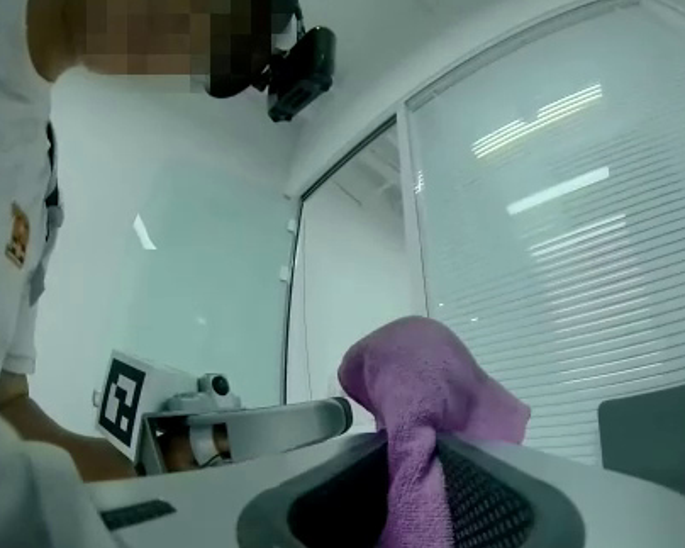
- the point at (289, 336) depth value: 1408 millimetres
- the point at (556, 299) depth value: 428 millimetres
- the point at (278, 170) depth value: 1892 millimetres
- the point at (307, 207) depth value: 2062 millimetres
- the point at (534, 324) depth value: 451 millimetres
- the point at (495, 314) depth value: 534 millimetres
